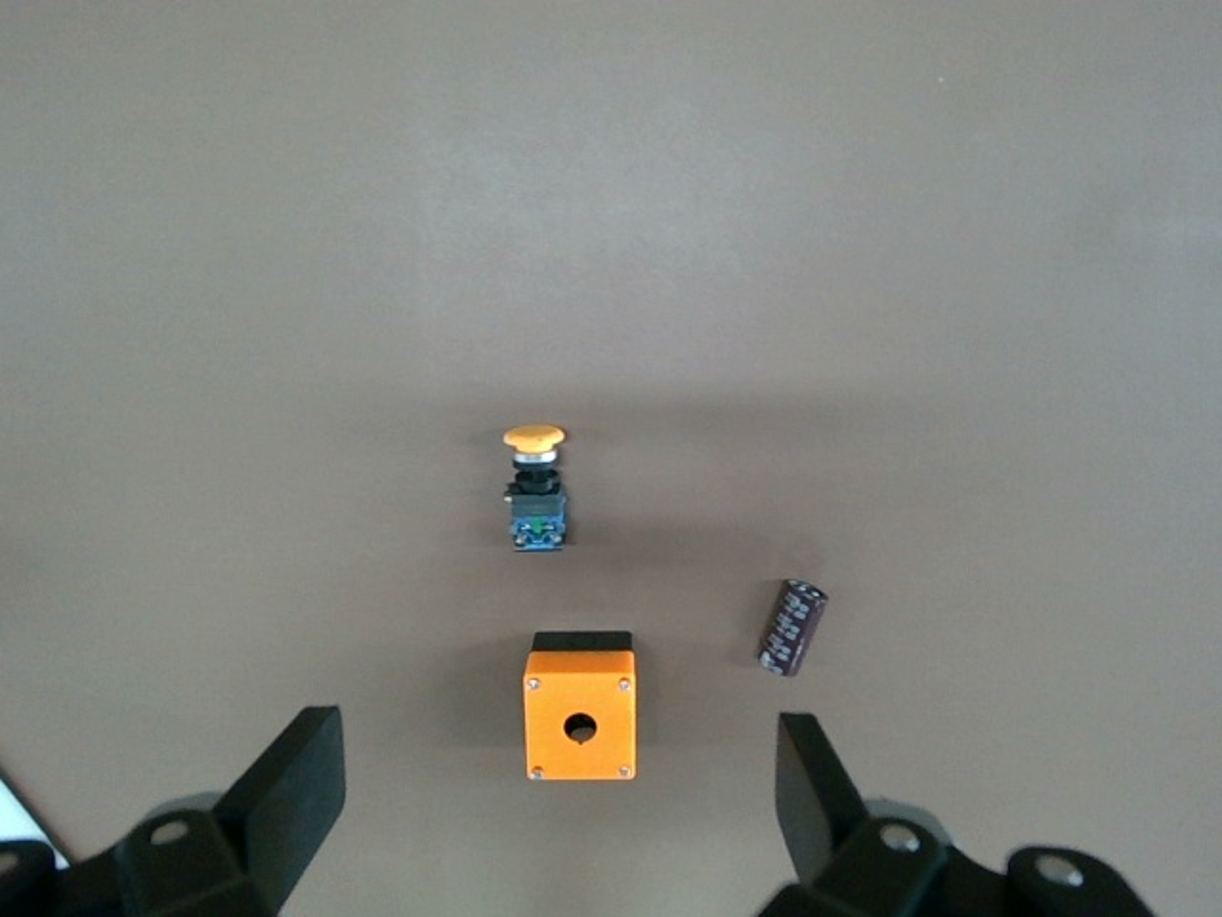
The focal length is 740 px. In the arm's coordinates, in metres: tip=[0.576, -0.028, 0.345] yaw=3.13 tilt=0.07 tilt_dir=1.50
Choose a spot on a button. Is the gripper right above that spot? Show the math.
Button: pixel (537, 488)
Going straight down, the gripper lands at: (596, 454)
Gap right in the image ≈ -0.038 m
Gap up in the image ≈ -0.017 m
Image right, in the arm's axes = (cos(yaw), sin(yaw)) = (cos(3.13), sin(3.13)) = (-1.000, 0.012)
Image up, in the arm's axes = (-sin(yaw), cos(yaw)) = (-0.012, -1.000)
Move = gap right × image right + gap up × image up = -0.038 × (-1.000, 0.012) + (-0.017) × (-0.012, -1.000) = (0.038, 0.017) m
Target = tip + move = (0.576, -0.028) + (0.038, 0.017) = (0.614, -0.011) m
Distance to move = √(0.038² + 0.017²) = 0.042 m
Lined up (within 0.02 m)? 0.042 ≥ 0.02, so no
